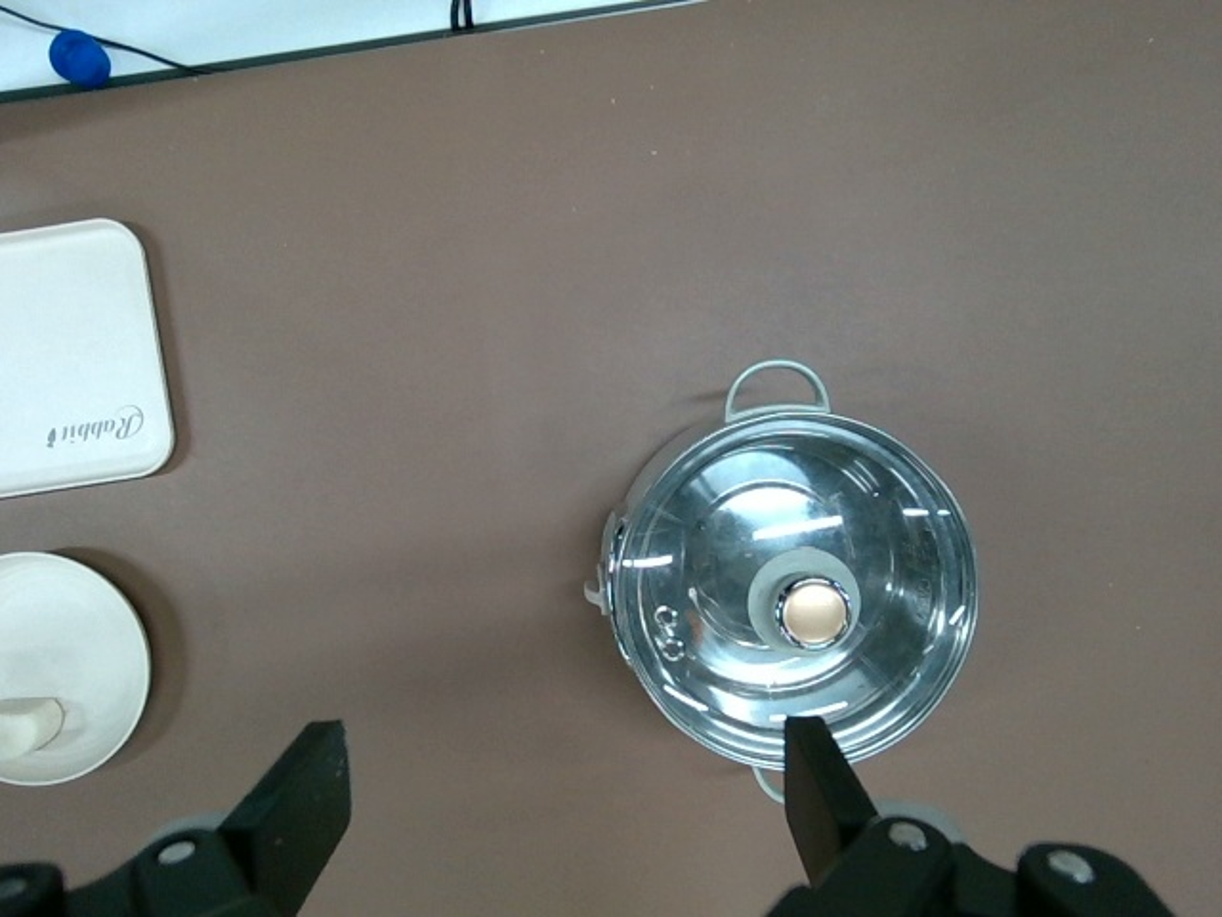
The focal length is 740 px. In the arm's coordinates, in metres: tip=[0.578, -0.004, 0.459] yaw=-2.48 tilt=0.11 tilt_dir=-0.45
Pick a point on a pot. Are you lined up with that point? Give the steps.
Pot: pixel (787, 568)
Going straight down, the gripper lands at: (620, 537)
Error right in the image ≈ 0.105 m
Error up in the image ≈ -0.013 m
Image right, in the arm's axes = (cos(yaw), sin(yaw)) = (cos(-2.48), sin(-2.48)) = (-0.789, -0.614)
Image up, in the arm's axes = (-sin(yaw), cos(yaw)) = (0.614, -0.789)
Move = error right × image right + error up × image up = 0.105 × (-0.789, -0.614) + (-0.013) × (0.614, -0.789) = (-0.091, -0.054) m
Target = tip + move = (0.578, -0.004) + (-0.091, -0.054) = (0.487, -0.058) m
Length of the move = √((-0.091)² + (-0.054)²) = 0.106 m
Lined up (within 0.02 m)? 0.106 ≥ 0.02, so no
